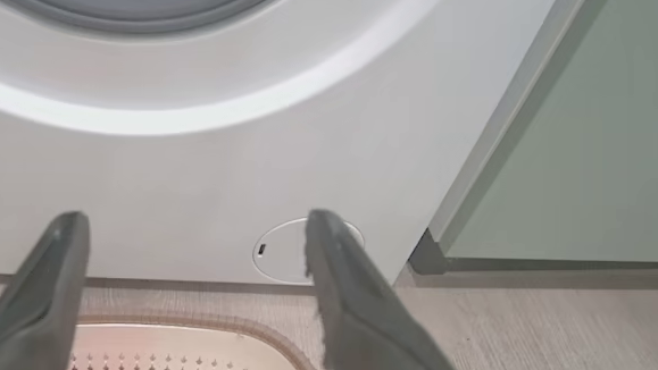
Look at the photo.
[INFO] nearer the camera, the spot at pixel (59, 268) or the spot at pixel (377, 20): spot at pixel (59, 268)
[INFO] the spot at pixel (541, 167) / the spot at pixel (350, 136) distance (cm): 18.6
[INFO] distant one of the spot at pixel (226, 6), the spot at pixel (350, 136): spot at pixel (350, 136)
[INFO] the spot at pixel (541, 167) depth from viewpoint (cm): 54.4
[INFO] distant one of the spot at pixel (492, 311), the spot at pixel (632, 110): spot at pixel (492, 311)
